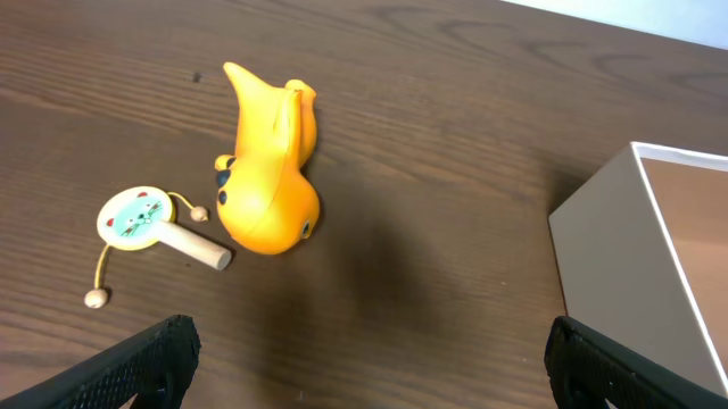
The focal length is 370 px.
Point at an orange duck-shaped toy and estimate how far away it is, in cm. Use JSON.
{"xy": [266, 193], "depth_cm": 22.7}
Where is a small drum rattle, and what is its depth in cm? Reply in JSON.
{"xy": [134, 223], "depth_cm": 26.3}
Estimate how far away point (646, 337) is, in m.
0.202
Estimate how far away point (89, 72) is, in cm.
34.2
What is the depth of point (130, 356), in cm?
7.3
